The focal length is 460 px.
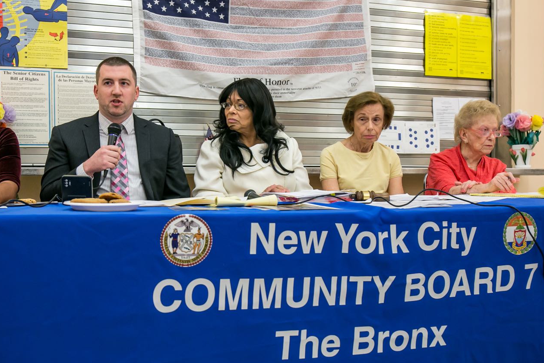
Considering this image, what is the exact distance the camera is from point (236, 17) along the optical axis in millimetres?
2899

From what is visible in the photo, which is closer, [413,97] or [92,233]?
[92,233]

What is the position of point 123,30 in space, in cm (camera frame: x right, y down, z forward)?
(-87, -88, 271)

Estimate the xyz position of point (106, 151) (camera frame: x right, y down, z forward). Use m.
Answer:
(-0.61, -0.11, 1.71)

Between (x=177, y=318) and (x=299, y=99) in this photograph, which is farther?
(x=299, y=99)

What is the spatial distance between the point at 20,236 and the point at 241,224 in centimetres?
50

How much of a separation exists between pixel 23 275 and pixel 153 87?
6.24 feet

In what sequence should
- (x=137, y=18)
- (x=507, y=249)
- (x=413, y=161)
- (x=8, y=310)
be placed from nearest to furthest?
(x=8, y=310)
(x=507, y=249)
(x=137, y=18)
(x=413, y=161)

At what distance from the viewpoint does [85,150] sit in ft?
7.23

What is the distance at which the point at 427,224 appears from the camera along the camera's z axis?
131cm

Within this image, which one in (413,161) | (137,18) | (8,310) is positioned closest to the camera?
(8,310)

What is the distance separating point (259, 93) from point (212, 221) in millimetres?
1505

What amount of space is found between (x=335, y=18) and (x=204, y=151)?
1.32 meters

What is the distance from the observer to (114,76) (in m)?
2.29

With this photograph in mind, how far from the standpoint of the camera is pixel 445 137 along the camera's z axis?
3.31m

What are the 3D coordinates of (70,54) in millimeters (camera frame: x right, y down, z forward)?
(-1150, -722, 2633)

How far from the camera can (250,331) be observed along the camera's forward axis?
116 centimetres

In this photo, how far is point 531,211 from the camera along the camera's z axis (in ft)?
4.75

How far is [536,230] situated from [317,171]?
1.65 m

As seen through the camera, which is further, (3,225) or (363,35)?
(363,35)

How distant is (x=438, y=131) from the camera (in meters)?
3.30

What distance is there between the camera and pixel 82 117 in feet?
8.50

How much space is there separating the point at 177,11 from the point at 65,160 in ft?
3.83
